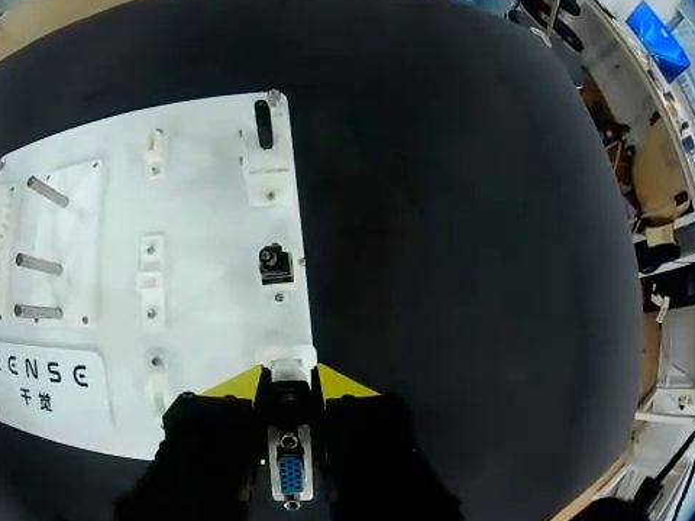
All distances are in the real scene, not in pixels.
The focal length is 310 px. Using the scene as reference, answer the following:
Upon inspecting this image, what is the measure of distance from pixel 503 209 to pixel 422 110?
10.4 cm

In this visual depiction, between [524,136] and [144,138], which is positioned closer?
[144,138]

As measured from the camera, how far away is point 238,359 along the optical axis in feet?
0.524

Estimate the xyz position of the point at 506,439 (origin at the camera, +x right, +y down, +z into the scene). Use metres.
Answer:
(0.134, 0.142, 0.193)

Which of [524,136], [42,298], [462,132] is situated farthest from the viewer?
[524,136]

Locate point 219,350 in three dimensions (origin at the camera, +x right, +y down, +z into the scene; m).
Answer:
(-0.072, 0.052, 0.159)

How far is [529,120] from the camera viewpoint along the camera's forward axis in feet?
0.860

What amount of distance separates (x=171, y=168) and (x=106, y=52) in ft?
0.645

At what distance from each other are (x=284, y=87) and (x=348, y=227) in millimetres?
124

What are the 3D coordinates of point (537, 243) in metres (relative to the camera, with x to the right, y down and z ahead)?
(0.167, -0.014, 0.230)

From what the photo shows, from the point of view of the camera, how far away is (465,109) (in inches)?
9.50

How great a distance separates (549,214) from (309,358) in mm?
247

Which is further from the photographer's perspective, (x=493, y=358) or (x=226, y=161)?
(x=493, y=358)

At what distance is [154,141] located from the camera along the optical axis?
16.2 centimetres

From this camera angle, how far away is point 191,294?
16.1cm

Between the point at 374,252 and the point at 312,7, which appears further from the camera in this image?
the point at 312,7

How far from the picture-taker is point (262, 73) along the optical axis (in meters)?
0.207

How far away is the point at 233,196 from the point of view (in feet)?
0.581

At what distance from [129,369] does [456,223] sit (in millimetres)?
241

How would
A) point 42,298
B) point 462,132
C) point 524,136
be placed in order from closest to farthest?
point 42,298, point 462,132, point 524,136

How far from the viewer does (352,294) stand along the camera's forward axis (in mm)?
188

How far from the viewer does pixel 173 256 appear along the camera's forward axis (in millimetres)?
162
